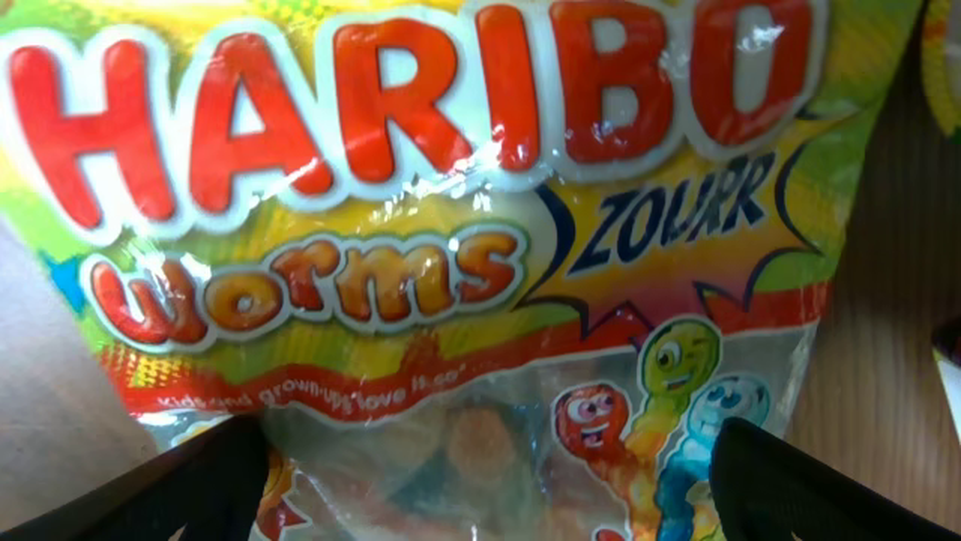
Which way and how far, horizontally and vertically, to line the fingers up with the packet at pixel x=442, y=227, in mm? Answer in a sentence. Adjust 5mm left and 48mm up.
how far away is the packet at pixel x=442, y=227 from the camera in this shot
(Unit: mm) Tell me briefly. About 68mm.
